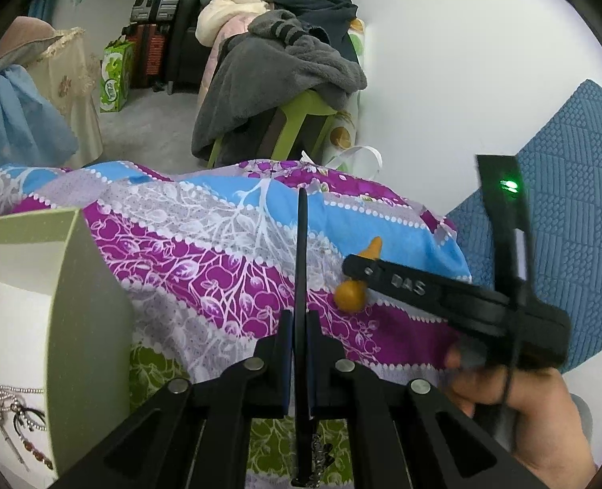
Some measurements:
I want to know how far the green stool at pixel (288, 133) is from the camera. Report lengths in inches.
22.1 inches
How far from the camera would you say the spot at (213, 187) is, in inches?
8.9 inches
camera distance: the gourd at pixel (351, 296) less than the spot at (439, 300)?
No
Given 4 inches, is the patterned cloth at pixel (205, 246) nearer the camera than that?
No
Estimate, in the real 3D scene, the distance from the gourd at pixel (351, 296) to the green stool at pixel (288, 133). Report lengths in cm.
48.9 centimeters
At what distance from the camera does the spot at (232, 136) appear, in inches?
26.3 inches
